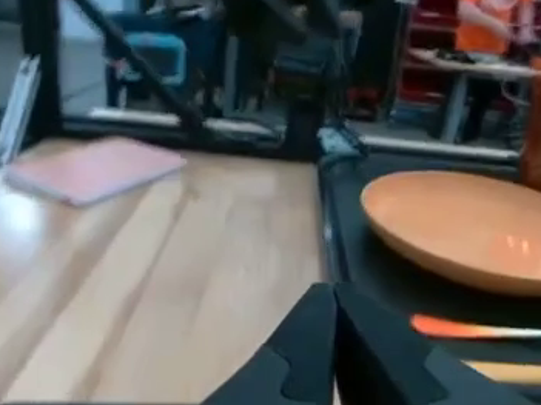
<question>Please compute the straight-line distance between the surface at (537, 274) and the surface at (40, 273).
Options: 42 cm | 23 cm</question>
<answer>42 cm</answer>
<question>Say which is nearer to the lens: the surface at (438, 376) or the surface at (379, 19).
Options: the surface at (379, 19) | the surface at (438, 376)</question>
<answer>the surface at (438, 376)</answer>
<question>Find out if the surface at (137, 233) is farther than 80 cm from the camera
Options: No | Yes</question>
<answer>No</answer>
<question>dist the surface at (379, 19) to the surface at (48, 367)?
Options: 381 cm | 251 cm</question>
<answer>381 cm</answer>
<question>Compared to the surface at (40, 273), how much farther from the lens is the surface at (173, 70)?
Options: 206 cm | 114 cm</question>
<answer>206 cm</answer>
<question>Which is closer to where the photo was taken from, the surface at (537, 274) or the surface at (48, 367)?
Options: the surface at (48, 367) | the surface at (537, 274)</question>
<answer>the surface at (48, 367)</answer>
